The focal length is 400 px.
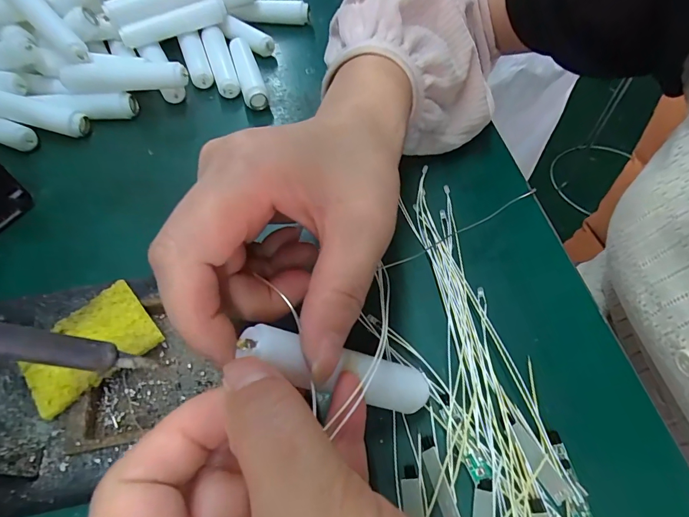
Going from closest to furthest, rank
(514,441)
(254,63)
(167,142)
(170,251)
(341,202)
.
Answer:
(170,251)
(341,202)
(514,441)
(167,142)
(254,63)

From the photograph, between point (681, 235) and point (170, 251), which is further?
point (681, 235)

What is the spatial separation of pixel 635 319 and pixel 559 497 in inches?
5.20

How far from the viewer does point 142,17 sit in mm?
328

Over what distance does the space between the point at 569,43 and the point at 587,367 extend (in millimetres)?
192

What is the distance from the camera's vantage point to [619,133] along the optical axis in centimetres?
121.8

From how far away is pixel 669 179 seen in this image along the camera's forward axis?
8.62 inches

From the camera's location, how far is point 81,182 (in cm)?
27.5

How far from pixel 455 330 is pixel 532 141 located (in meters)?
0.47

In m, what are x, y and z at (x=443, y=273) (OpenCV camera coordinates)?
(0.056, 0.008, 0.223)

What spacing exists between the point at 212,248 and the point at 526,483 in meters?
0.15

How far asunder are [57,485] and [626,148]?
1511 mm

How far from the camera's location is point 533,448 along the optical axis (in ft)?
0.56

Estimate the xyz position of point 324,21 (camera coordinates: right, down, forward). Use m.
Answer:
(-0.020, -0.229, 0.383)

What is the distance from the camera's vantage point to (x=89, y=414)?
0.574 feet

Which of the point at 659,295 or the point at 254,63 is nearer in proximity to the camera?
the point at 659,295

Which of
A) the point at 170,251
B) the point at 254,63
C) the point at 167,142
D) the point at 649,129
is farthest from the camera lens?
the point at 649,129

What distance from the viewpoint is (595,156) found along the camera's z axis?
1.29 m

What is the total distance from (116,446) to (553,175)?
1340 mm

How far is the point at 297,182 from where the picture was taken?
13.6 centimetres

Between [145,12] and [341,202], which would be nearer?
[341,202]

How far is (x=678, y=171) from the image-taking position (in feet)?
0.70

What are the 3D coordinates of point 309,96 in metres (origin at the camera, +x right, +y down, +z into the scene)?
(-0.028, -0.131, 0.321)
